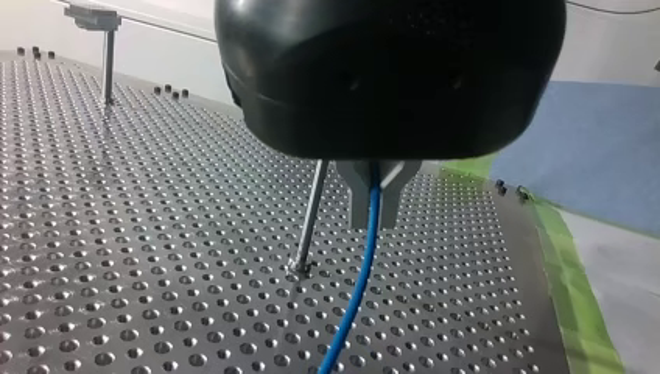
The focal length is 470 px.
Assess if the spot at pixel [388, 328] is at a larger distance from the camera than the spot at pixel [442, 170].
Nope
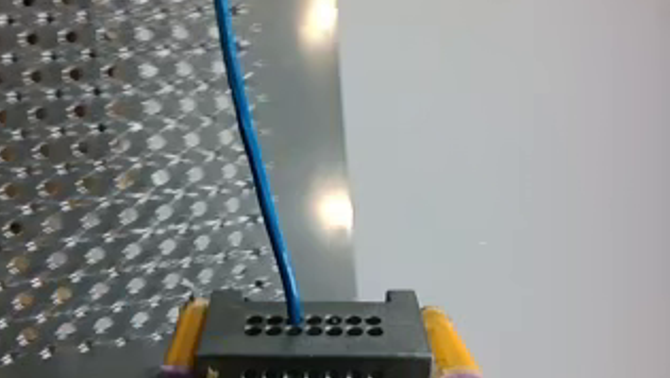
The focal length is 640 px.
Assess if the spot at pixel [409, 164] is at a larger distance from the camera than the spot at pixel [658, 306].
Nope
